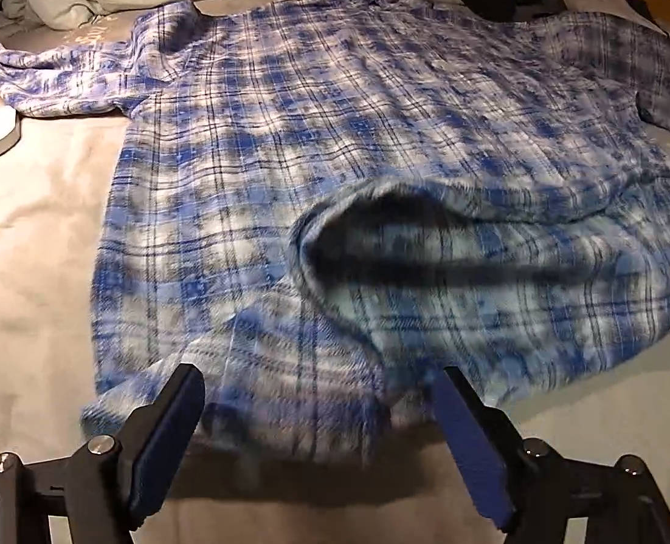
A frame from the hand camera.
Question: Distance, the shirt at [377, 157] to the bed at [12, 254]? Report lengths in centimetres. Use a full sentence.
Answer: The segment joining the shirt at [377, 157] and the bed at [12, 254] has a length of 24.2 centimetres.

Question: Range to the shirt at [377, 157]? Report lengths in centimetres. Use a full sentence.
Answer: The distance between the lens and the shirt at [377, 157] is 23.2 centimetres.

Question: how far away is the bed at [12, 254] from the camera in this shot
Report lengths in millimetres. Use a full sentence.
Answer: The bed at [12, 254] lies at roughly 165 millimetres from the camera.

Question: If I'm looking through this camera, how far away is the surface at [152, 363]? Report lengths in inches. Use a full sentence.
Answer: Looking through the camera, the surface at [152, 363] is about 5.2 inches away.

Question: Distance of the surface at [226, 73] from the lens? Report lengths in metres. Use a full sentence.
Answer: From the lens, the surface at [226, 73] is about 0.293 metres away.

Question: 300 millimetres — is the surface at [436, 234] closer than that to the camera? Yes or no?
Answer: Yes.

